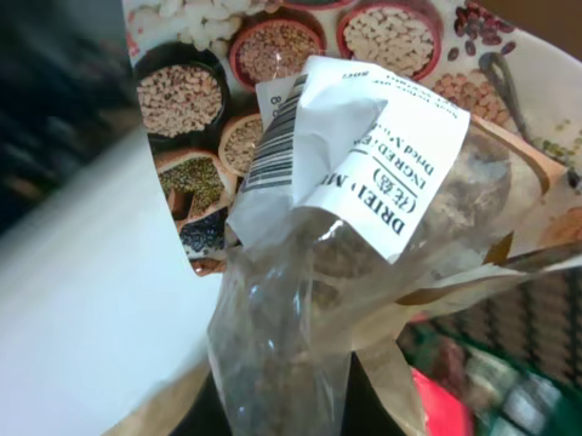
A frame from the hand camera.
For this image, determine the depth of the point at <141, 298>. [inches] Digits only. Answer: 16.0
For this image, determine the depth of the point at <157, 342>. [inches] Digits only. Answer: 16.6
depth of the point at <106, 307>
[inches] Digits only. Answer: 15.1
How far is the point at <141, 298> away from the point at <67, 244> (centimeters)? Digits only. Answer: 8.9
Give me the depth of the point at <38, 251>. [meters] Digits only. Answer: 0.361
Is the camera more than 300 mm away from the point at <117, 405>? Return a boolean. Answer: True
